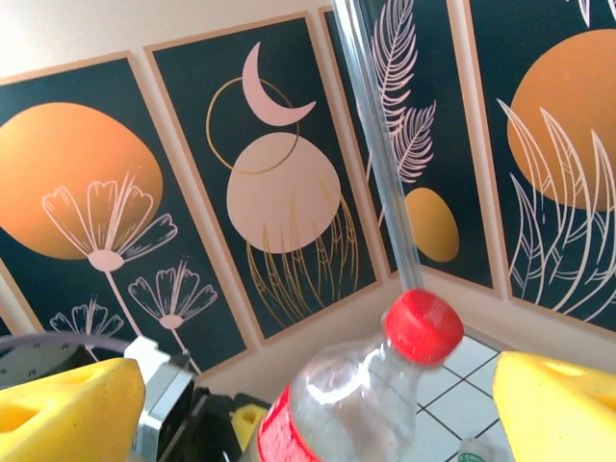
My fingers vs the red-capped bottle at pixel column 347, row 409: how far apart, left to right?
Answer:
right 1.6 cm
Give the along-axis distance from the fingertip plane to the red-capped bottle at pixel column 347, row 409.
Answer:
4.9 cm
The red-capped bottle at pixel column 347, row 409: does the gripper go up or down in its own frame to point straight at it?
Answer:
down
